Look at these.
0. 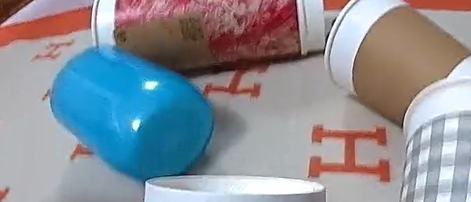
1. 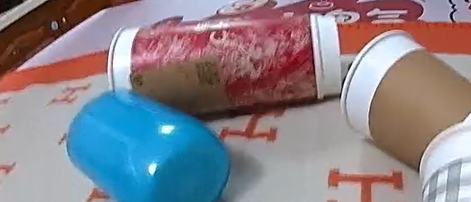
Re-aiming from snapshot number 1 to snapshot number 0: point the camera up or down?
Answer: down
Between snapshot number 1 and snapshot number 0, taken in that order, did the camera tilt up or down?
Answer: down
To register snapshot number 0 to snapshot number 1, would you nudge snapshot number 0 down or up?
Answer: down
